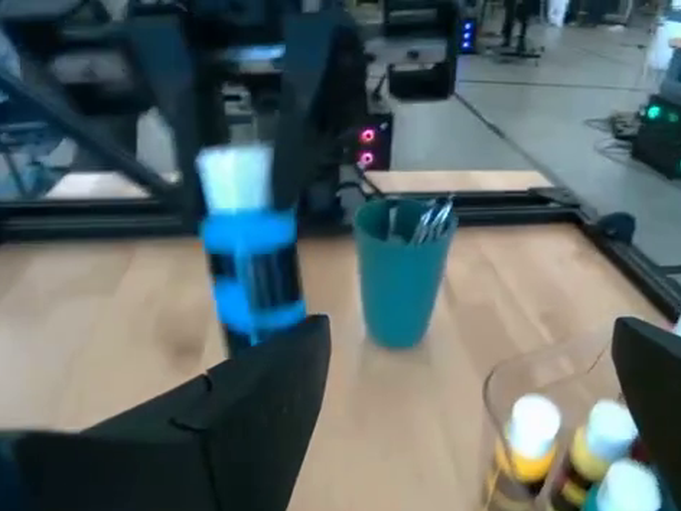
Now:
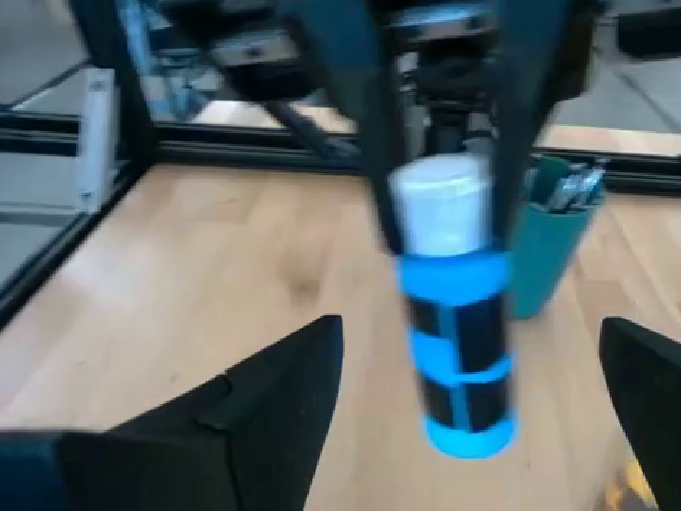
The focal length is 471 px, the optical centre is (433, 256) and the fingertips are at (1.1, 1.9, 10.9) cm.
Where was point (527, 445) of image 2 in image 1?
[415, 454]
